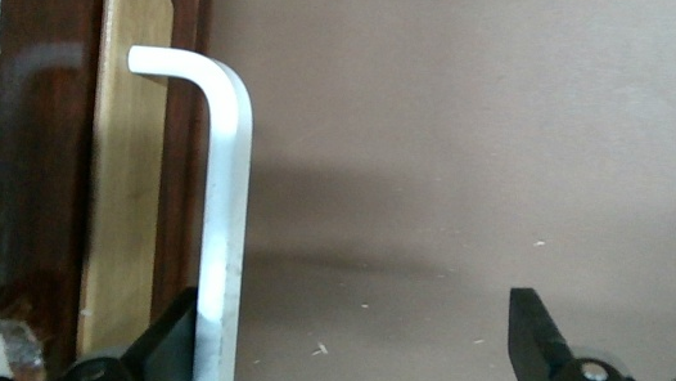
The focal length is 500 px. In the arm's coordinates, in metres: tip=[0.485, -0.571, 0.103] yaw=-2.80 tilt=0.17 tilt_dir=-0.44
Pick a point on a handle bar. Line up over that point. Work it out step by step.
Handle bar: pixel (221, 236)
Where the gripper would land: (399, 243)
Offset right in the picture ≈ -0.031 m
Offset up in the picture ≈ 0.032 m
Picture right, in the arm's axes = (cos(yaw), sin(yaw)) = (cos(-2.80), sin(-2.80)) = (-0.942, -0.335)
Picture up, in the arm's axes = (-sin(yaw), cos(yaw)) = (0.335, -0.942)
Move = offset right × picture right + offset up × picture up = -0.031 × (-0.942, -0.335) + 0.032 × (0.335, -0.942) = (0.040, -0.020) m
Goal = tip + move = (0.485, -0.571) + (0.040, -0.020) = (0.525, -0.591) m
Distance to move = √(0.040² + (-0.020)²) = 0.045 m
Lined up before the move (within 0.02 m)? 0.045 ≥ 0.02, so no
